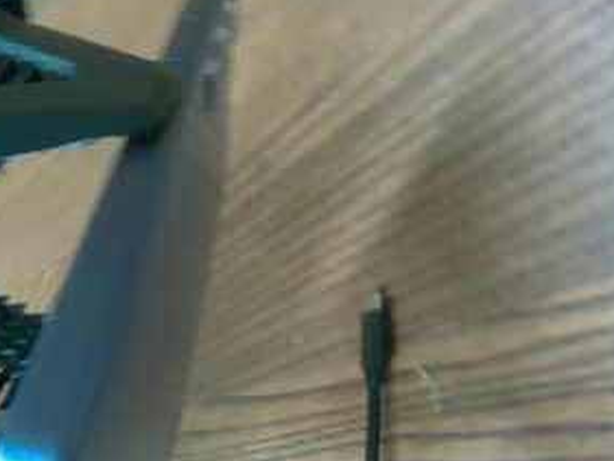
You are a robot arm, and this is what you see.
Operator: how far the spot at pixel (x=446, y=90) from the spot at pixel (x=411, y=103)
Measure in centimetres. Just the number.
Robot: 1.5
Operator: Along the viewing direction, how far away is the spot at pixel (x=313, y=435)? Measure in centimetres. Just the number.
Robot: 27.6
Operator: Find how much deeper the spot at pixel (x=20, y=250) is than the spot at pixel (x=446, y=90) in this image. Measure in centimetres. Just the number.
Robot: 23.4
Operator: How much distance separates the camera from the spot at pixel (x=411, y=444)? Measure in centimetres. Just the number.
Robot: 24.7
